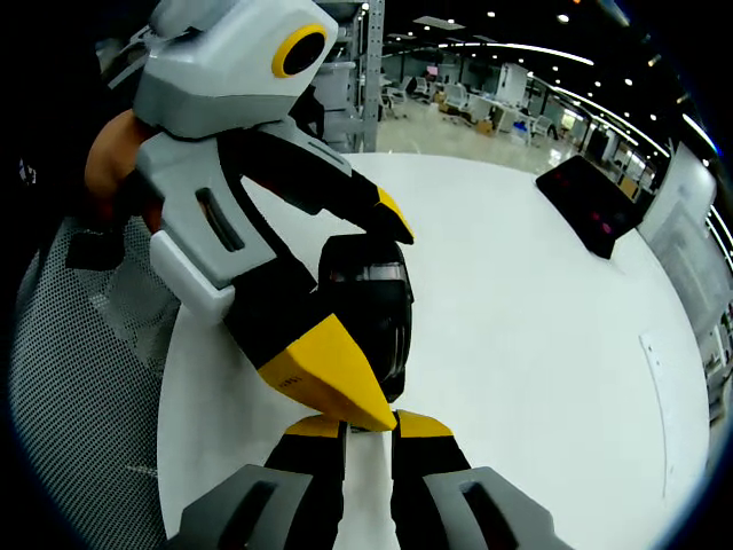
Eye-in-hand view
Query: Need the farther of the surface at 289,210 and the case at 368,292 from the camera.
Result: The surface at 289,210, I'd say.
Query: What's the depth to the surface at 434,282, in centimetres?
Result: The surface at 434,282 sits about 22.2 centimetres away.
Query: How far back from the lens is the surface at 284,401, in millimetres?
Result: Depth: 156 millimetres.
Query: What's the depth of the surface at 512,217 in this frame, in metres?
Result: I'd say 0.310 metres.
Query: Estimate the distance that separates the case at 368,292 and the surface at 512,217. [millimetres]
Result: My estimate is 316 millimetres.
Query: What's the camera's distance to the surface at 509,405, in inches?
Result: I'd estimate 6.0 inches.
